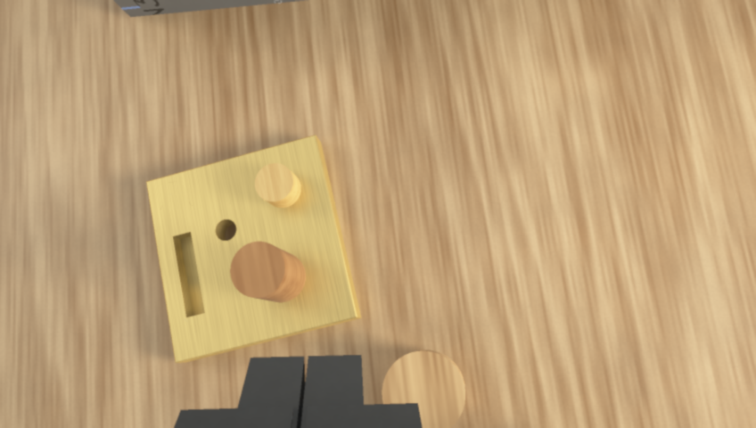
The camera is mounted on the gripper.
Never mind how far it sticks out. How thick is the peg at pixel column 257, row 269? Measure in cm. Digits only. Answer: 2
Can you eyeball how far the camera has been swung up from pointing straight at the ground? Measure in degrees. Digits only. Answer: 13
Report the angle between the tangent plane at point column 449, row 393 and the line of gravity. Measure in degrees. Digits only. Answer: 90
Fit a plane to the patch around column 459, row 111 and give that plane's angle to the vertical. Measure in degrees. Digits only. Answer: 90
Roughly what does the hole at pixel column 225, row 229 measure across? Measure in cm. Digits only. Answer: 1
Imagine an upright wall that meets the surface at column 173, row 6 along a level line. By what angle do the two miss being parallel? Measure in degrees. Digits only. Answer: 0
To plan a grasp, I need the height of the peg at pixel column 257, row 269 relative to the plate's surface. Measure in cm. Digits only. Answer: 3
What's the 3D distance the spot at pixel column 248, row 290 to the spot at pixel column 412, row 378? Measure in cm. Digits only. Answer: 7
